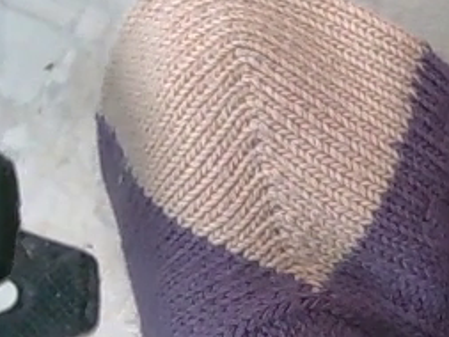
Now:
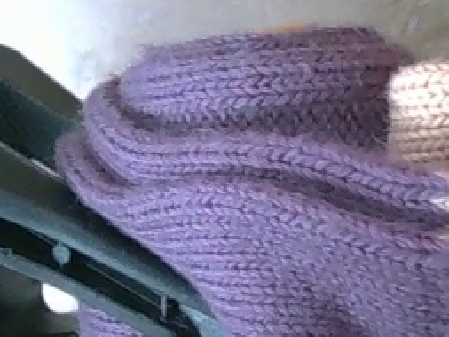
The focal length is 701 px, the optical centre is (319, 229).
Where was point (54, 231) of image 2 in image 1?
moved
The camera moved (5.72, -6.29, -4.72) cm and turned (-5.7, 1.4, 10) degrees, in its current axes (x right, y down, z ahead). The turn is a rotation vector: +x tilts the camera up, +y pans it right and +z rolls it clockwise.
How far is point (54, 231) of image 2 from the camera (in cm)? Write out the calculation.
In image 1: it moved, so can't triangulate
Estimated depth ≈ 8.6 cm
